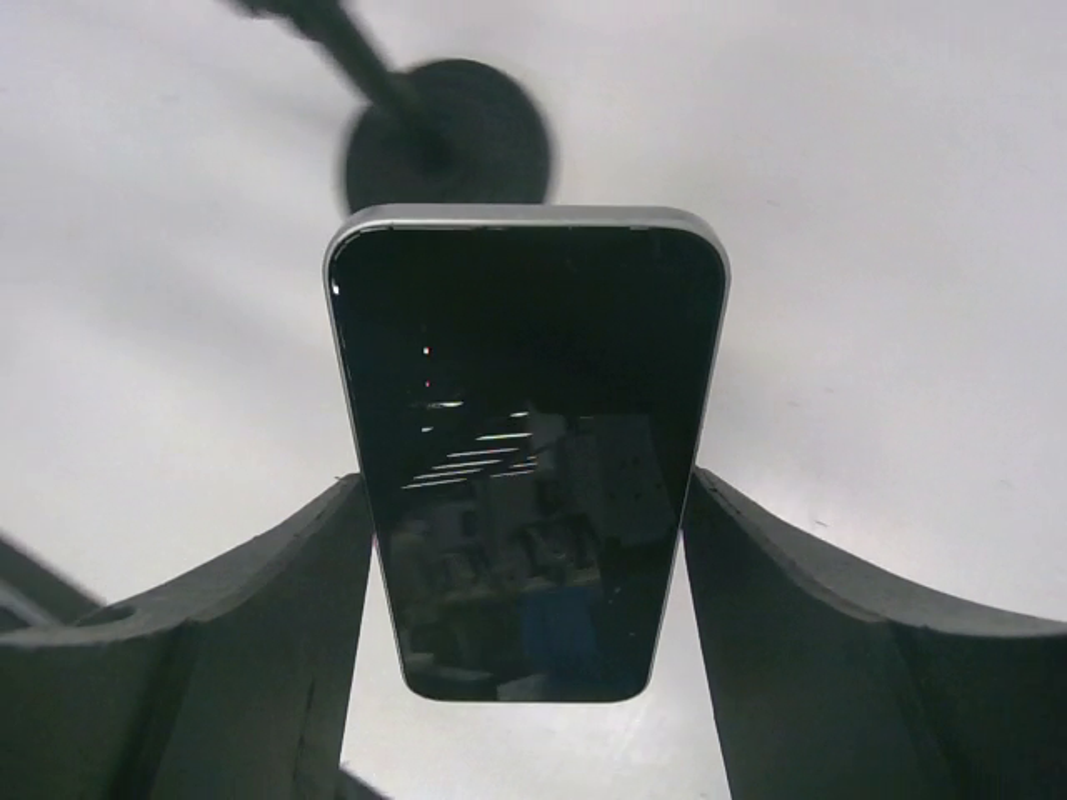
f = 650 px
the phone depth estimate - 13.5 cm
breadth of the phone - 6.9 cm
